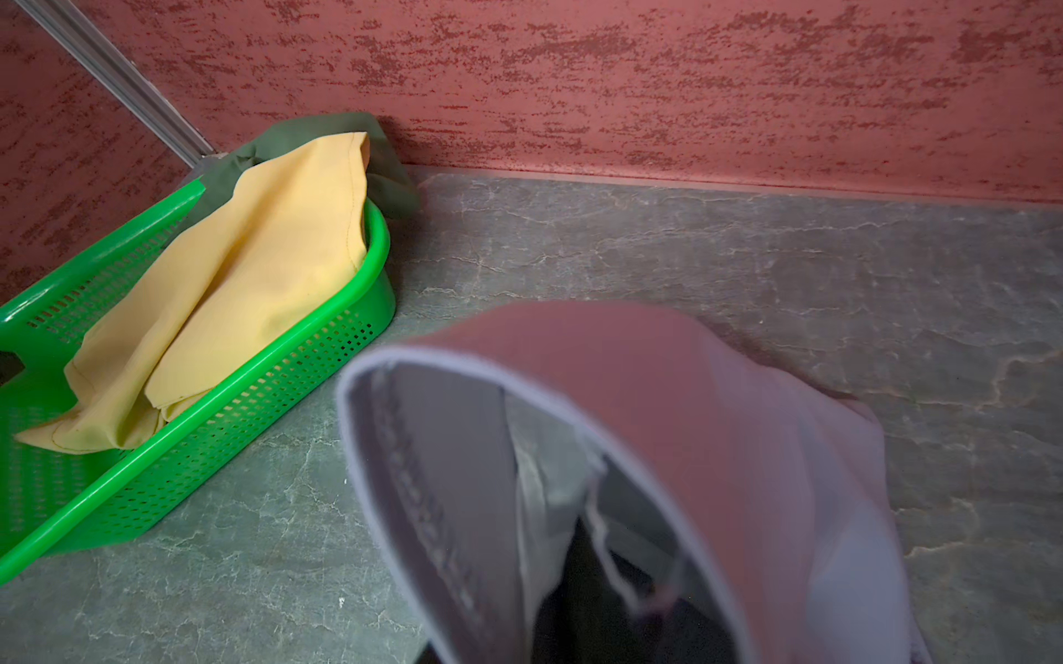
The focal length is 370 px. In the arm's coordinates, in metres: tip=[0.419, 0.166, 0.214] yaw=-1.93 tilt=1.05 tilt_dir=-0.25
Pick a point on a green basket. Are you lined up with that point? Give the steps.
Green basket: at (231, 413)
Where the gripper would land if lowered vertically: (581, 565)
Offset right in the image ~ -0.272 m
Offset up in the image ~ 0.096 m
Image right, in the arm's axes = (cos(yaw), sin(yaw)) = (cos(-1.93), sin(-1.93)) = (-0.352, -0.936)
Image up, in the arm's axes = (-sin(yaw), cos(yaw)) = (0.936, -0.352)
Move = offset right * image right + offset up * image up = -0.272 * (-0.352, -0.936) + 0.096 * (0.936, -0.352) = (0.186, 0.221) m
New position = tip + move = (0.419, 0.166) + (0.186, 0.221) = (0.605, 0.387) m
Length of the move = sqrt(0.186**2 + 0.221**2) = 0.289 m
Lined up (within 0.02 m)? 0.289 >= 0.02, so no
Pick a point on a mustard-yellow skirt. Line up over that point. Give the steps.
Mustard-yellow skirt: at (259, 248)
Where the gripper would land if lowered vertically: (581, 565)
Offset right in the image ~ -0.280 m
Offset up in the image ~ 0.238 m
Image right, in the arm's axes = (cos(yaw), sin(yaw)) = (cos(-1.93), sin(-1.93)) = (-0.352, -0.936)
Image up, in the arm's axes = (-sin(yaw), cos(yaw)) = (0.936, -0.352)
Move = offset right * image right + offset up * image up = -0.280 * (-0.352, -0.936) + 0.238 * (0.936, -0.352) = (0.321, 0.178) m
New position = tip + move = (0.419, 0.166) + (0.321, 0.178) = (0.740, 0.344) m
Length of the move = sqrt(0.321**2 + 0.178**2) = 0.367 m
Already lined up (within 0.02 m)? 0.367 >= 0.02, so no
